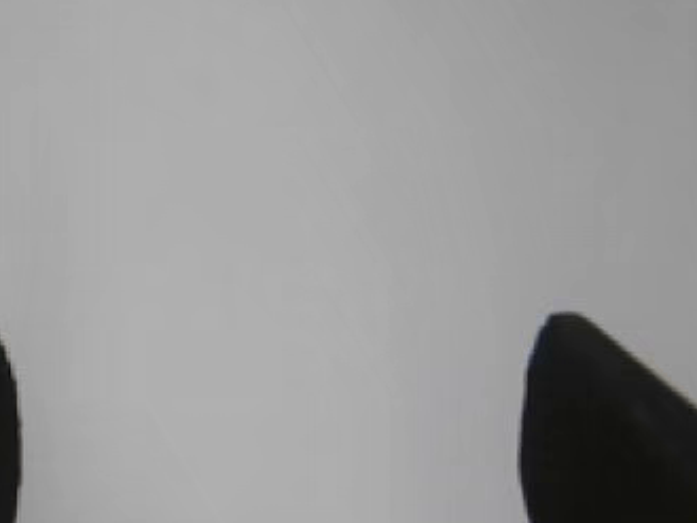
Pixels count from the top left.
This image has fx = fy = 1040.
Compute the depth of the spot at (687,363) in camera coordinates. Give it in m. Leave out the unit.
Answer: 0.358
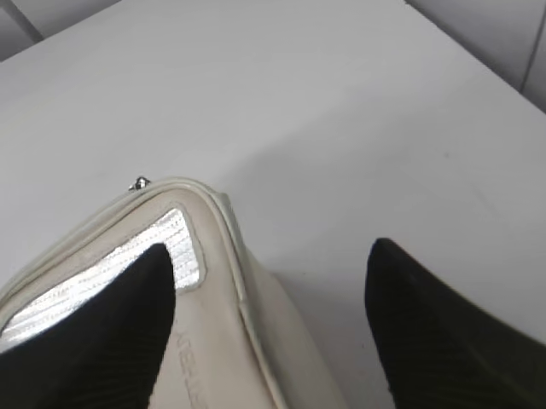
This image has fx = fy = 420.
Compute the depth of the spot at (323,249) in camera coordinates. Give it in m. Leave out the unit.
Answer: 0.289
